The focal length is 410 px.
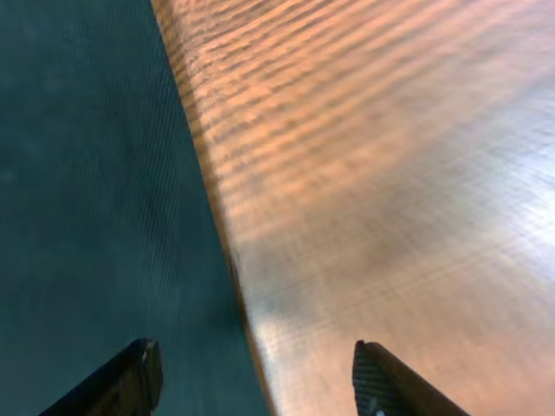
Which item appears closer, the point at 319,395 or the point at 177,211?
the point at 177,211

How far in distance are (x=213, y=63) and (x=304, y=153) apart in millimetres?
30

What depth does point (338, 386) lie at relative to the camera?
124mm

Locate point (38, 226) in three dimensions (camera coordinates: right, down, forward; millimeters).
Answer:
(-64, 5, 106)

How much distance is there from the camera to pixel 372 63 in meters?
0.093

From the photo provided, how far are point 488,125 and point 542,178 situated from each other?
20mm

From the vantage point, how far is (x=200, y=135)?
0.323ft

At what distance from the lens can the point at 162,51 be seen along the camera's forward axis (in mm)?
91

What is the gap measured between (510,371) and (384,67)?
9.4 centimetres

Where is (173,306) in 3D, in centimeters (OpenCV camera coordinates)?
(-2.9, 2.8, 11.4)

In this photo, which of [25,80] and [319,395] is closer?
[25,80]

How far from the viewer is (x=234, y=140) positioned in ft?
0.324

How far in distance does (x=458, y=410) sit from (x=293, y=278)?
0.180ft

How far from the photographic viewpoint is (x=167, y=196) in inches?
4.05

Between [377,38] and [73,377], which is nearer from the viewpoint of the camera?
[377,38]

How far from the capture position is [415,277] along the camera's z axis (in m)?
0.111

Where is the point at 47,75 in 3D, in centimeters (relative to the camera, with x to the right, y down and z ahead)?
(-5.4, -3.1, 9.3)

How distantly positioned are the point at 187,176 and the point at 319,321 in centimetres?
5.4

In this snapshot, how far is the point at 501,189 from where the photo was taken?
10.3cm

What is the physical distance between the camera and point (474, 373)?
0.122 metres

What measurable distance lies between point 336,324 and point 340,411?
0.032 m
